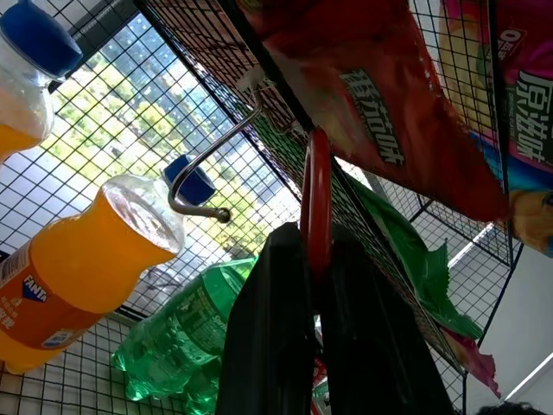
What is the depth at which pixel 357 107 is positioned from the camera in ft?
0.346

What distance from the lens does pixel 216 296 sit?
0.886 feet

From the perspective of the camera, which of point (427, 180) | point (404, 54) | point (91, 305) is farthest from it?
point (91, 305)

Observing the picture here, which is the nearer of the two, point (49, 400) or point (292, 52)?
point (292, 52)

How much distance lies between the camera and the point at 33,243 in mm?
206

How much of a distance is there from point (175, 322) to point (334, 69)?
0.243 meters

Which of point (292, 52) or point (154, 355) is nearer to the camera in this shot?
point (292, 52)

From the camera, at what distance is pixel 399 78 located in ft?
0.291

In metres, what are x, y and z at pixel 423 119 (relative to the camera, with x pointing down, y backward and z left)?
(-0.025, -0.096, -0.042)

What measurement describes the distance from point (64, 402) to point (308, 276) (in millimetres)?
236

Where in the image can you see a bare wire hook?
(179,182)

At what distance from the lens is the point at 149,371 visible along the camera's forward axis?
27.5 cm

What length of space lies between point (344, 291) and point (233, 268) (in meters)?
0.234

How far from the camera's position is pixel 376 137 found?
0.367ft

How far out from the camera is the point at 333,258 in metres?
0.077

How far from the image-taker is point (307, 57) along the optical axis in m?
0.100

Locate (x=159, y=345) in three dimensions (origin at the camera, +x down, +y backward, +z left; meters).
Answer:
(0.111, -0.279, 0.096)

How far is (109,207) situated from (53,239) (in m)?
0.039
